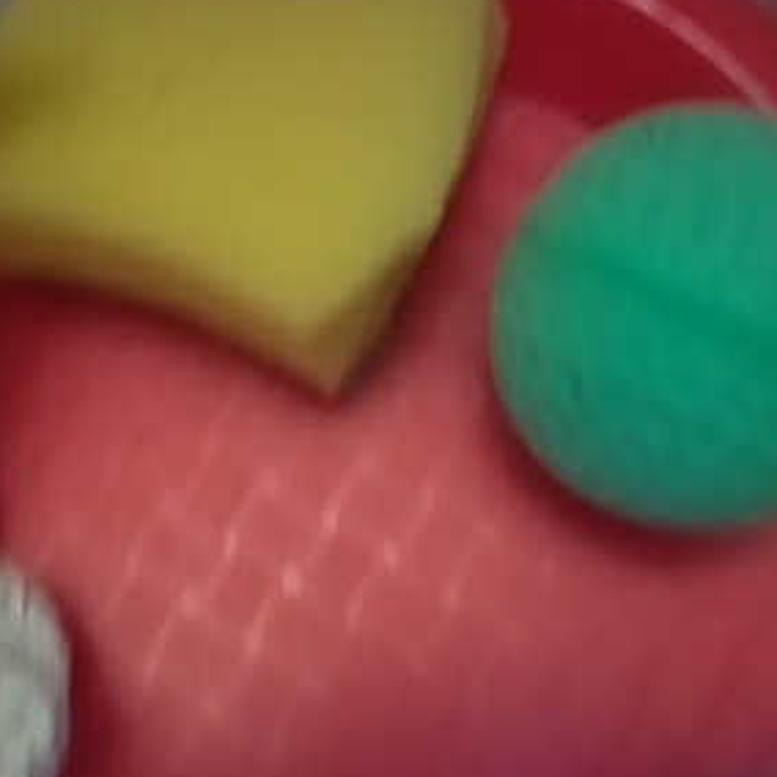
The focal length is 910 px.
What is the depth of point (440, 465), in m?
0.110
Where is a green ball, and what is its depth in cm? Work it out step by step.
Pixel: (704, 311)
Edge pixels: (704, 108), (704, 528)
Size in the image = 528 − 108 = 420 px
True size ≈ 4.2 cm
Depth = focal length × true size / size in the image = 910 × 4.2 / 420 = 9.1 cm
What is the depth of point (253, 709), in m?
0.103
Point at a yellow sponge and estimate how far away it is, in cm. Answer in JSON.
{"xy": [223, 111], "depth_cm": 9.7}
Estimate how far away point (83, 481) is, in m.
0.106
